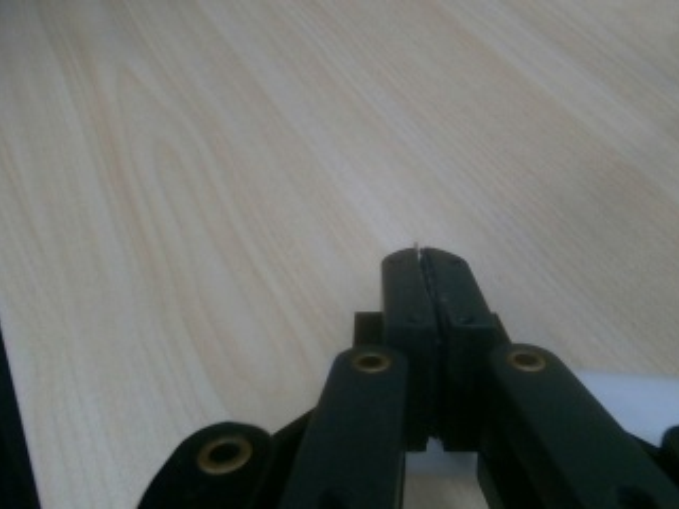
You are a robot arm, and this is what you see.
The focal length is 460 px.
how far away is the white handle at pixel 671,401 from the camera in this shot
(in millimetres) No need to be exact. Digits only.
86

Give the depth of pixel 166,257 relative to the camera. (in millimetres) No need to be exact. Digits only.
151

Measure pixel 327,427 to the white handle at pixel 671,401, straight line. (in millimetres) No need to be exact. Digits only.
73

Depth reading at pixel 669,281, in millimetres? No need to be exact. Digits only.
121

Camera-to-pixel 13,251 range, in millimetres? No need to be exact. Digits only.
162

